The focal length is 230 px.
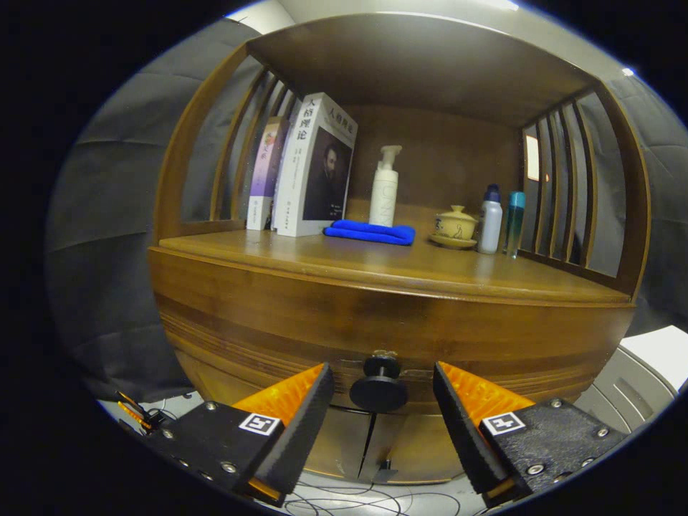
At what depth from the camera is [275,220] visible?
335 mm

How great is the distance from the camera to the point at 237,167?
0.33 meters

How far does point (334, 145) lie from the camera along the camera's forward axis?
359mm

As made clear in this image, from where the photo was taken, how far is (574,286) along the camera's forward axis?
147 millimetres

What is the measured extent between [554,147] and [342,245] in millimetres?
430

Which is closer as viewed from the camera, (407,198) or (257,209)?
(257,209)

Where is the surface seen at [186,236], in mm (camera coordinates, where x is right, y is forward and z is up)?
(-202, 248, 32)

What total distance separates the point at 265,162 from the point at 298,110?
0.11 metres

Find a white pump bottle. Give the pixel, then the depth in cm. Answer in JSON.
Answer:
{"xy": [385, 188], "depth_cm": 38.7}

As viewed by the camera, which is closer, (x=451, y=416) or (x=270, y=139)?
(x=451, y=416)

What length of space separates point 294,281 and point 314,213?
221 millimetres

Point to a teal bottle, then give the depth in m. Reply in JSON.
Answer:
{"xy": [515, 221], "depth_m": 0.346}

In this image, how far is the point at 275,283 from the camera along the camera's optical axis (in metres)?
0.17

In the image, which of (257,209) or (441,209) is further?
(441,209)

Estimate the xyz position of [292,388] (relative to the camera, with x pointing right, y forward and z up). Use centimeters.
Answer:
(-3.2, 10.8, -8.1)

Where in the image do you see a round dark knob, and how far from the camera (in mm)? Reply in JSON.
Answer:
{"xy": [379, 389], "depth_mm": 118}

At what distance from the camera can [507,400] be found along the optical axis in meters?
0.07

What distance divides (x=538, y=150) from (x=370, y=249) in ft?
1.42

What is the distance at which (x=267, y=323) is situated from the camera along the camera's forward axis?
0.578 feet

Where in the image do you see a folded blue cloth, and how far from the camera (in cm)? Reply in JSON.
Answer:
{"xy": [370, 231], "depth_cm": 35.6}

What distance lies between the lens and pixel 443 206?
468 millimetres

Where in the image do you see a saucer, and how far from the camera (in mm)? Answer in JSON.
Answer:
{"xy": [454, 243], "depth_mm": 350}
